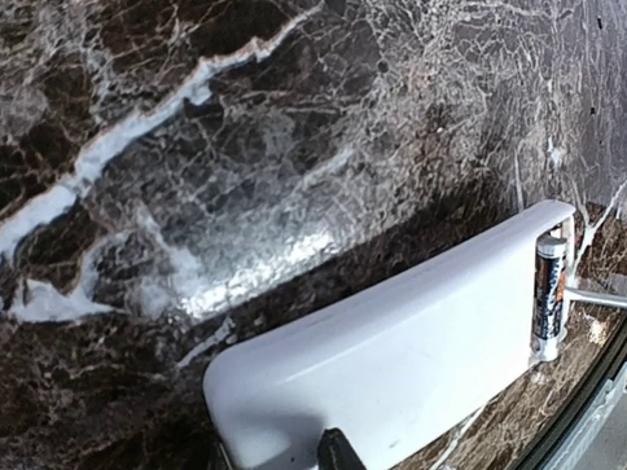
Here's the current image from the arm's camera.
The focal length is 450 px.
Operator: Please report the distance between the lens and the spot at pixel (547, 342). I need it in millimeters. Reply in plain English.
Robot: I'd say 135 mm.
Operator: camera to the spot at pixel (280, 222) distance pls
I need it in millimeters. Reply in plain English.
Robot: 100 mm or so.
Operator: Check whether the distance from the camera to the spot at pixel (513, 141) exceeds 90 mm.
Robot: yes
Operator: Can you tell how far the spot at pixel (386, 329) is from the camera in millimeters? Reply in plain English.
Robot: Maybe 99 mm.
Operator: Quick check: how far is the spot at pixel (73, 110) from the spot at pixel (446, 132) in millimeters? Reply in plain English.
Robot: About 101 mm apart.
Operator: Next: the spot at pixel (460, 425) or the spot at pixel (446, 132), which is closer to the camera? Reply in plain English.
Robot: That would be the spot at pixel (446, 132).
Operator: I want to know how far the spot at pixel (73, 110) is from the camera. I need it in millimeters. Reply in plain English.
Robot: 70 mm.
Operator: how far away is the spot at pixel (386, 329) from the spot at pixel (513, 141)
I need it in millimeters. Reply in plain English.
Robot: Just about 94 mm.
